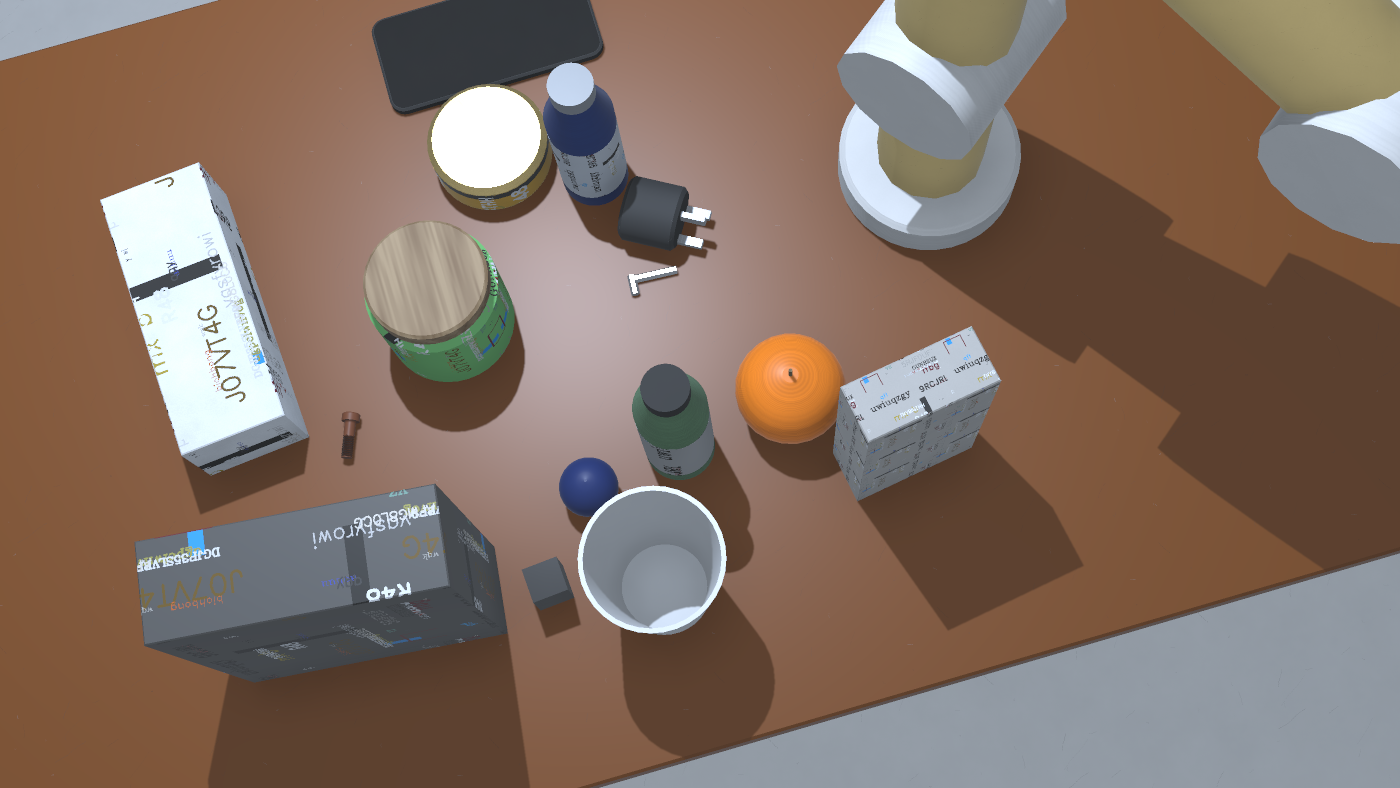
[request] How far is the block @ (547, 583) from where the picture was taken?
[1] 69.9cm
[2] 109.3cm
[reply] [2] 109.3cm
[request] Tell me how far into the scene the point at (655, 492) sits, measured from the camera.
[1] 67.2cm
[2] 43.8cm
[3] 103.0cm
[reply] [3] 103.0cm
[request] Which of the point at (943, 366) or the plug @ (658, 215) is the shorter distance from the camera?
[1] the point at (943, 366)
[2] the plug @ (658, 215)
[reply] [1] the point at (943, 366)
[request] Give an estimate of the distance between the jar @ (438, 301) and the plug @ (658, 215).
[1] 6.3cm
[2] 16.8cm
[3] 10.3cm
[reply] [2] 16.8cm
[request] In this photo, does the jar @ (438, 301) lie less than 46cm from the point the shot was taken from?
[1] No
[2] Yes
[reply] [1] No
